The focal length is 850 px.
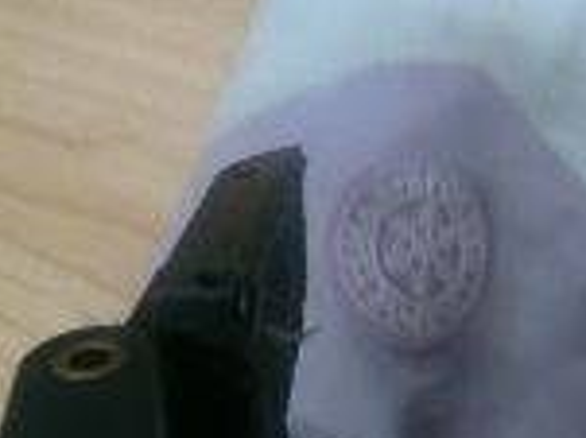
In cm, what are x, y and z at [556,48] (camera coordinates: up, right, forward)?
(2.8, 4.3, 13.2)

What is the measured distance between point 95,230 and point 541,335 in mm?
114

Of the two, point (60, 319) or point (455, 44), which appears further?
point (60, 319)

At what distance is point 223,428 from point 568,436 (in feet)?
0.169

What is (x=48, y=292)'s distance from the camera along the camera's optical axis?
191 mm

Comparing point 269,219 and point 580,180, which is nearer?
point 269,219

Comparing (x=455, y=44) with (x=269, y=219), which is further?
(x=455, y=44)

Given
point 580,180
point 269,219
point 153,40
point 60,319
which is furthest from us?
point 153,40

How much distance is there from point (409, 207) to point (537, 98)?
29 millimetres

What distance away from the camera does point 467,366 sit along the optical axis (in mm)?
110

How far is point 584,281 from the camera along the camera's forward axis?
114mm

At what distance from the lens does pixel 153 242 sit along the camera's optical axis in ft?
0.618

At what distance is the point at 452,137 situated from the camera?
12.7cm

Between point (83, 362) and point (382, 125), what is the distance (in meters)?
0.072

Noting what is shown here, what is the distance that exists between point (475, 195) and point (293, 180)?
0.122 feet

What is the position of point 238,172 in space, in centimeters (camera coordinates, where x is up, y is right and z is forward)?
(0.5, -0.6, 9.6)

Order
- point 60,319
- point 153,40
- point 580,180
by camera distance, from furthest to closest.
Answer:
point 153,40 > point 60,319 > point 580,180

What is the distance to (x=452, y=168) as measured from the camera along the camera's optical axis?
12.3 cm

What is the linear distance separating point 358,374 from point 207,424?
4.0 centimetres

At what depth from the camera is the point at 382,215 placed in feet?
0.397

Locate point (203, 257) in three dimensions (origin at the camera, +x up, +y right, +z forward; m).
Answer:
(-0.003, -0.008, 0.078)

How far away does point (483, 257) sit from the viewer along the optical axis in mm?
116

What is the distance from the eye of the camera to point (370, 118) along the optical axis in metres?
0.134
